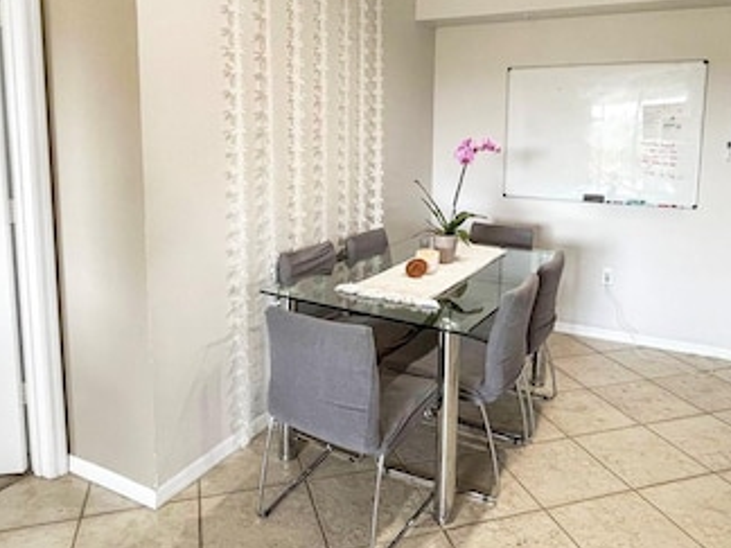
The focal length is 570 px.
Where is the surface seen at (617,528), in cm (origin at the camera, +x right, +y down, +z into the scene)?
(90, 89, 217)

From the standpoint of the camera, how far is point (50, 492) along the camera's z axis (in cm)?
236

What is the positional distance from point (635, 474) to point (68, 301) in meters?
2.40

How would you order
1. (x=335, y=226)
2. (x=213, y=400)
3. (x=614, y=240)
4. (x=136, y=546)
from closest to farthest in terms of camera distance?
(x=136, y=546) → (x=213, y=400) → (x=335, y=226) → (x=614, y=240)

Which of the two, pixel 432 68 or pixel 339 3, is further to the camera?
pixel 432 68

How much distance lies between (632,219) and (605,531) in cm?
219

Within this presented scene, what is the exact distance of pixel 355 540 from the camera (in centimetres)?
212

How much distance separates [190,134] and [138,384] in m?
0.95

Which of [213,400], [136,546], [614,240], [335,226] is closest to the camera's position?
[136,546]

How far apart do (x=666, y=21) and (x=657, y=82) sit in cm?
37

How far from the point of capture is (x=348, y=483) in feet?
8.00

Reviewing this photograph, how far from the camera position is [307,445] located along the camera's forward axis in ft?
8.95

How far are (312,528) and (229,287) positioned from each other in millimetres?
975

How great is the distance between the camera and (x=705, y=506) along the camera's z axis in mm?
2290

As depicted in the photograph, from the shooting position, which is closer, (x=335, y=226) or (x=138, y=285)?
(x=138, y=285)

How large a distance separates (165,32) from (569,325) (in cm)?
327

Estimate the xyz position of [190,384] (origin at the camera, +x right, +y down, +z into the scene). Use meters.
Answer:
(-0.69, 0.42, 2.35)

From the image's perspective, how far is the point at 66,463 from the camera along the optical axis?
247 cm

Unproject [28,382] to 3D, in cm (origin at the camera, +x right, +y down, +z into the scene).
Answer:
(-133, 41, 235)

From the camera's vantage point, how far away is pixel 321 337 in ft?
6.06

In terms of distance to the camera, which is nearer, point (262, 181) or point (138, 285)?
point (138, 285)

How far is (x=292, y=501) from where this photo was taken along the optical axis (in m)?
2.32

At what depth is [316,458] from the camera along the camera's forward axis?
8.50 feet
